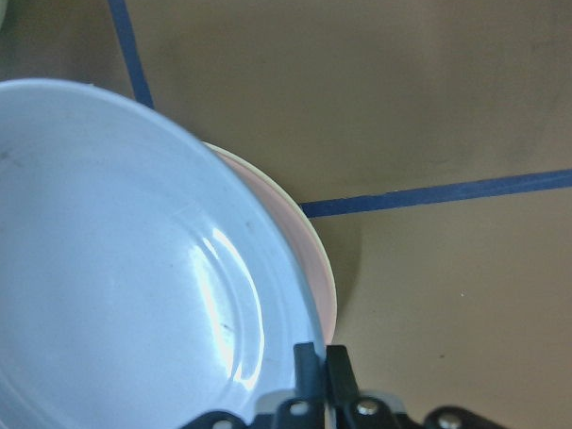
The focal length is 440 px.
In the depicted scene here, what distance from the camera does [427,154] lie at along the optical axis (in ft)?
0.778

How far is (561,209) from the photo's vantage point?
23.4 cm

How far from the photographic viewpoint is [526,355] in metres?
0.269

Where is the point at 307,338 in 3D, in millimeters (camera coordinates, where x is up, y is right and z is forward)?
(-43, 7, 153)

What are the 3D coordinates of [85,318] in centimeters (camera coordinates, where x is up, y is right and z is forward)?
(-4.6, -8.9, 19.5)

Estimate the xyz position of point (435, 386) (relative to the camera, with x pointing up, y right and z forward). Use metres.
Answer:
(-0.113, 0.099, 0.289)

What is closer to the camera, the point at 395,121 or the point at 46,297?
the point at 46,297

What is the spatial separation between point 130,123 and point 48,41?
0.148m

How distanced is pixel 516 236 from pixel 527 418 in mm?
131

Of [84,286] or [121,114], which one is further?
[84,286]

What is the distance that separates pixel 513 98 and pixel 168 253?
7.22 inches

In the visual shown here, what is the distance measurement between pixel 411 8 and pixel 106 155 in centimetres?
15.8

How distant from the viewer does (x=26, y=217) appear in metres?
0.190

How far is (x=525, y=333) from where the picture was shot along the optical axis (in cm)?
26.3

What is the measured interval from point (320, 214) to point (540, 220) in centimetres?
12.0

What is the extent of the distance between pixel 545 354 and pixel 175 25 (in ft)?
0.950

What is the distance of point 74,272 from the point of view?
0.650 feet

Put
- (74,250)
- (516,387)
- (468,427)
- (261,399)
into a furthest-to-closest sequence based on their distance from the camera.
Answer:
(516,387) > (74,250) > (261,399) > (468,427)

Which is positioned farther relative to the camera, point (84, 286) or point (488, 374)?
point (488, 374)

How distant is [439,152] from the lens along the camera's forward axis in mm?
236

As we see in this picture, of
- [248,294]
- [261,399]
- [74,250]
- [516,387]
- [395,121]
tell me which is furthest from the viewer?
[516,387]

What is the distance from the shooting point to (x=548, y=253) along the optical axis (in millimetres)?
243

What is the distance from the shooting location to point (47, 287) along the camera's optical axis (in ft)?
0.632
